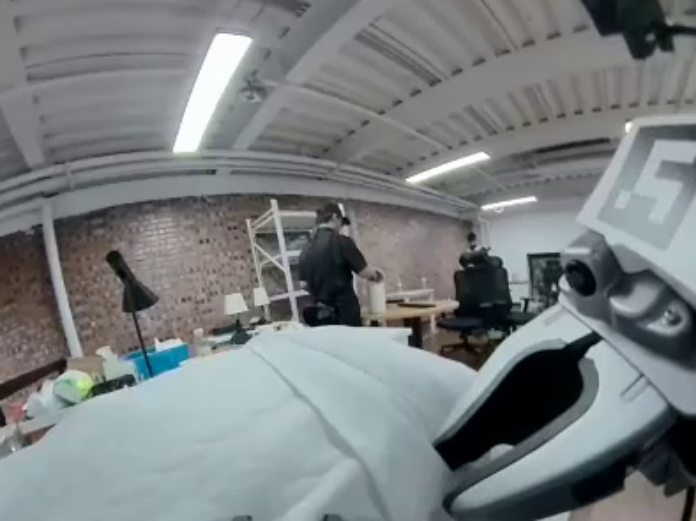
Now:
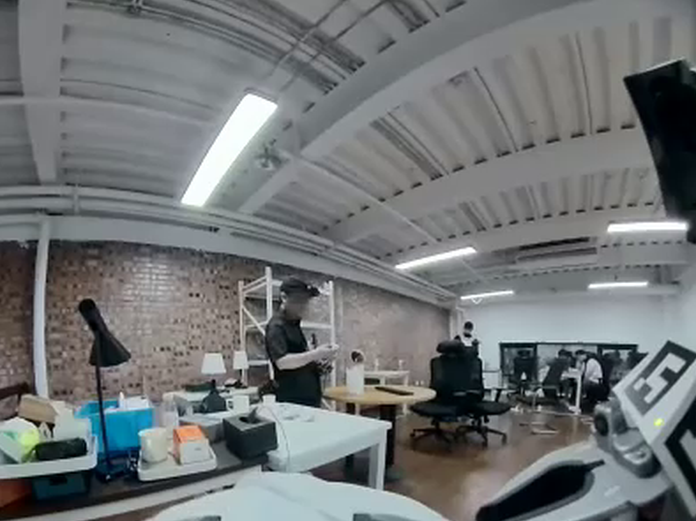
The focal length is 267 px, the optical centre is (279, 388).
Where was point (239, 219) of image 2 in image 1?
[235, 157]
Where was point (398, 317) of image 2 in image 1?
[417, 233]
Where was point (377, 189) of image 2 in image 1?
[374, 103]
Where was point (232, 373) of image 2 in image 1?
[254, 310]
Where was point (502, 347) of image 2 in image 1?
[530, 258]
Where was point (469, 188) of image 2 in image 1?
[471, 91]
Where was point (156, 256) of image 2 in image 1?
[159, 211]
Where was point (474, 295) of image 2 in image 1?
[495, 204]
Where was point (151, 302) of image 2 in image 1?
[163, 257]
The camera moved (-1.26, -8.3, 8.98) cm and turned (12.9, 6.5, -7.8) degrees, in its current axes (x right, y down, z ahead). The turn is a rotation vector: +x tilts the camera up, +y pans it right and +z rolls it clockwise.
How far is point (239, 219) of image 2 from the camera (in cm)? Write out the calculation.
Same point in image 1: (235, 157)
Lens distortion: too large to triangulate
Depth by eye ≈ 256.4 cm
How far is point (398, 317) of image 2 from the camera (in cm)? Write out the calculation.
Same point in image 1: (417, 233)
Lens distortion: too large to triangulate
Depth by eye ≈ 505.0 cm
